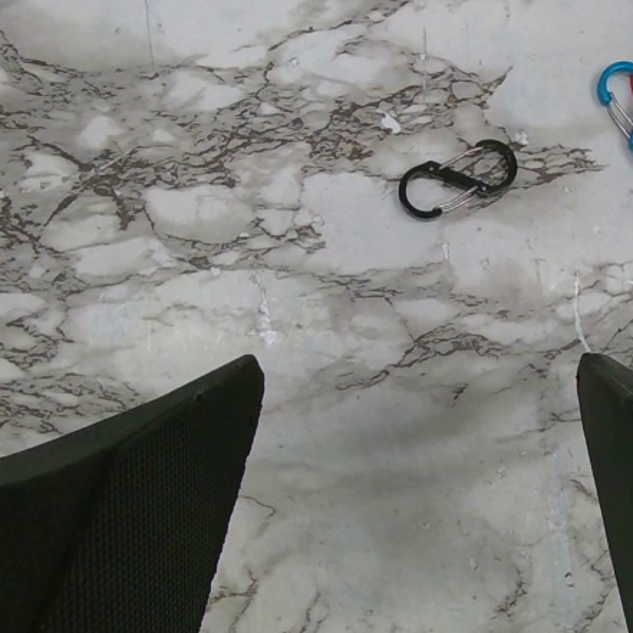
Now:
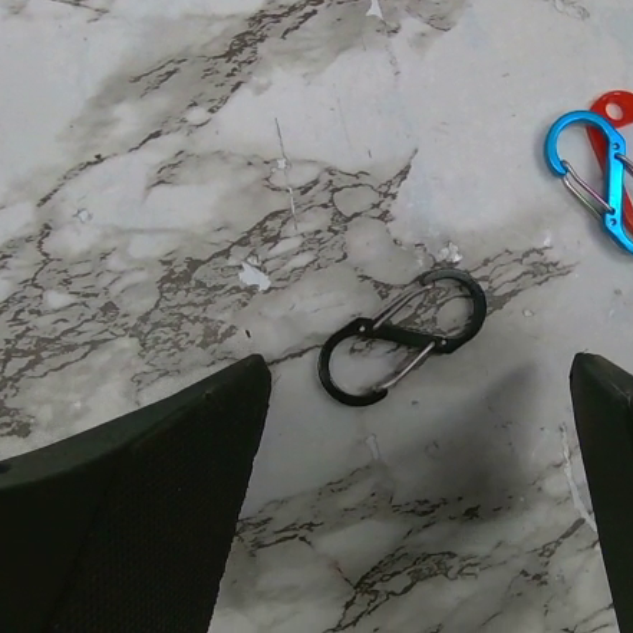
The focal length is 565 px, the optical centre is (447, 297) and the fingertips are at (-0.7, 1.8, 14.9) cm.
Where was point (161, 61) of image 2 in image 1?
out of view
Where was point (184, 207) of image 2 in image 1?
[356, 70]
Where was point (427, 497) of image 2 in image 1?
[474, 294]
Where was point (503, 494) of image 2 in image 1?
[526, 307]
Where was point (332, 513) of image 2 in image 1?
[409, 287]
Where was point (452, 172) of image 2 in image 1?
[533, 87]
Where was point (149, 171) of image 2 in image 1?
[339, 44]
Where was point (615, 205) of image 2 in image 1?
out of view
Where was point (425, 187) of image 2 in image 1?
[513, 92]
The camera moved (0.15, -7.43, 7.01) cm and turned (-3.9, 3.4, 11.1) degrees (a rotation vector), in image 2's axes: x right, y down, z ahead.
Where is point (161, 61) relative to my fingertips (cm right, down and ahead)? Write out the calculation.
In image 1: out of view, so can't triangulate
Estimated depth ≈ 15.2 cm
Right of the camera = (x − centre x) × depth ÷ focal length = (161 − 447) × 15.2 ÷ 565 = -7.7 cm
Down from the camera = (y − centre y) × depth ÷ focal length = (61 − 297) × 15.2 ÷ 565 = -6.3 cm
From the fingertips = (right, down, depth) − fingertips = (-7.7, -6.3, 15.2) − (-0.7, 1.8, 14.9) = (-7.0, -8.1, 0.3) cm
Would closing now pinch that exact spot? no
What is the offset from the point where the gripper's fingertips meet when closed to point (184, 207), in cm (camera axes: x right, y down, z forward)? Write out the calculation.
In image 1: (356, 70)
Lens distortion: small
Corrected for the turn = (356, 70) rotated by (3.9, -3.4, -11.1) degrees = (270, 47)
Shift in y = 47 − 207 = -160 px
Pixels from centre = 47 − 297 = -250 px
Depth = (focal length × move down − pixels from centre × move ahead) ÷ shift = (565 × (-7.43) − (-250) × 7.01) ÷ (-160) = (-4197.95 − (-1752.5)) ÷ (-160) = -2445.45 ÷ (-160) = 15.3 cm
Right of the camera = (x − centre x) × depth ÷ focal length = (184 − 447) × 15.3 ÷ 565 = -7.1 cm
Down from the camera = (y − centre y) × depth ÷ focal length = (207 − 297) × 15.3 ÷ 565 = -2.4 cm
From the fingertips = (right, down, depth) − fingertips = (-7.1, -2.4, 15.3) − (-0.7, 1.8, 14.9) = (-6.4, -4.2, 0.4) cm
Would closing now pinch that exact spot? no
